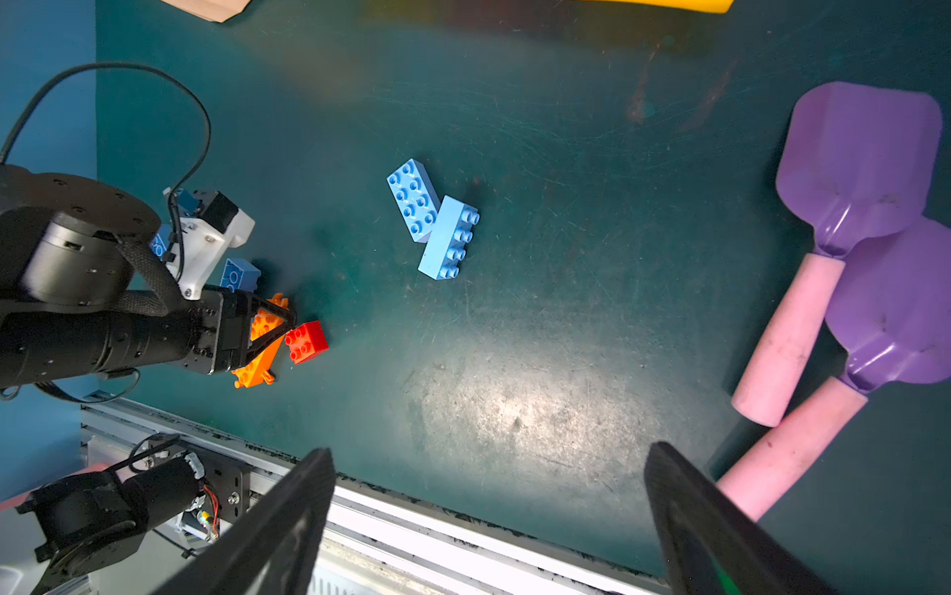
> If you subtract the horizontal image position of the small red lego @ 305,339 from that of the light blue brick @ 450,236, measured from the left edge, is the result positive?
Yes.
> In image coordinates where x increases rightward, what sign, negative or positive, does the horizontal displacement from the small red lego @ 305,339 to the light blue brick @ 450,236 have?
Positive.
